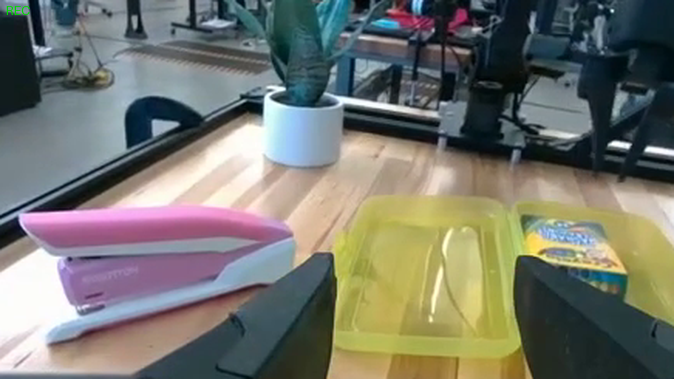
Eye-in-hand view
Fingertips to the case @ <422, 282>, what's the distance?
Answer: 30.6 cm.
